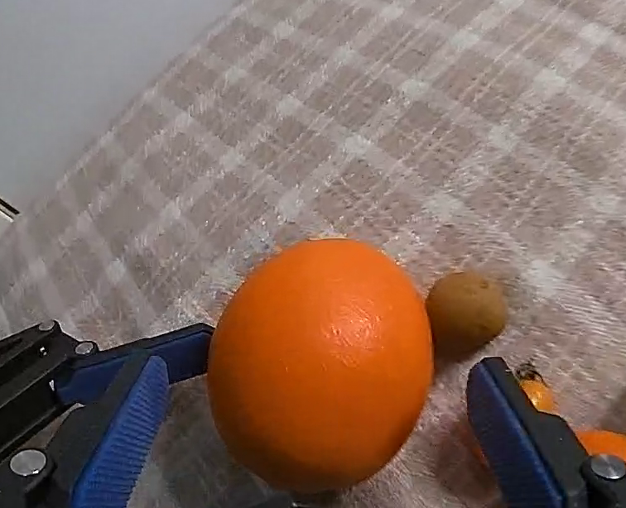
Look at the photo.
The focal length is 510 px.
Along the camera's depth axis, how much farther is point [77, 134] than point [206, 476]? Use centimeters. Number only.
Answer: 14.4
Can you see whether point [503, 347] or point [533, 459] is farther from the camera?
Answer: point [503, 347]
For this image, determine the depth of point [333, 148]. Use centimeters. Number only.
Answer: 22.0
